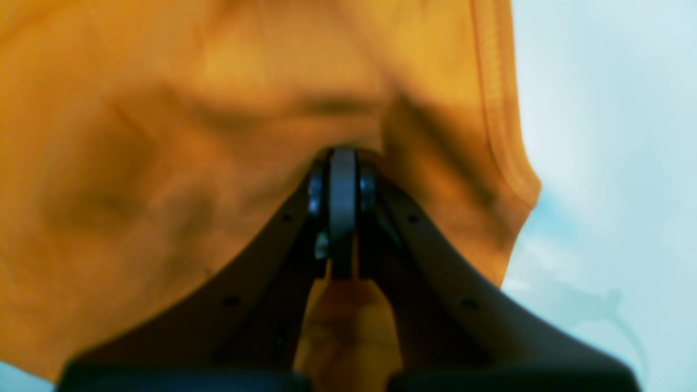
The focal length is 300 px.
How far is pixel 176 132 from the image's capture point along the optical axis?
0.119 meters

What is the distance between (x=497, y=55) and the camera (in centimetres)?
9.5

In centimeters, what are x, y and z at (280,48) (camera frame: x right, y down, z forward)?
(-2.4, -5.1, 10.3)

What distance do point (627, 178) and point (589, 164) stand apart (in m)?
0.014

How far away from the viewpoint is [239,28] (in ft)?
0.335

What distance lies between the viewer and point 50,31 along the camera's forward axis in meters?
0.107

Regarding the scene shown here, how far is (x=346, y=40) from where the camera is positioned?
0.099 meters

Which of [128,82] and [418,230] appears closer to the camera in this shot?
[418,230]

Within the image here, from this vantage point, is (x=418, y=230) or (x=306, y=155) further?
(x=306, y=155)

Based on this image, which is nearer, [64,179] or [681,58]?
[681,58]

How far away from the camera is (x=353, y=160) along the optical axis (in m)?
0.098

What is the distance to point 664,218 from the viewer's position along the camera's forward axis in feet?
0.350

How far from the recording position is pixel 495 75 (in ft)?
0.318

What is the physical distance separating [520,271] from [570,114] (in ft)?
0.205

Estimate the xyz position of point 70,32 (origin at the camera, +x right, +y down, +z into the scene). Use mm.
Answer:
(-102, -60, 107)

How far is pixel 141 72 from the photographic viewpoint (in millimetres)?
110

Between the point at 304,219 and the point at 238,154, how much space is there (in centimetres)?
5.0

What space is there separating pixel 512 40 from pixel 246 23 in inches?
3.43

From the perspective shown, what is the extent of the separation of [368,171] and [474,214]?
49 mm

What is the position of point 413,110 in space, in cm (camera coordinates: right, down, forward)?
(2.3, -3.0, 10.6)

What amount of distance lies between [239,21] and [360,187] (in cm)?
7.0
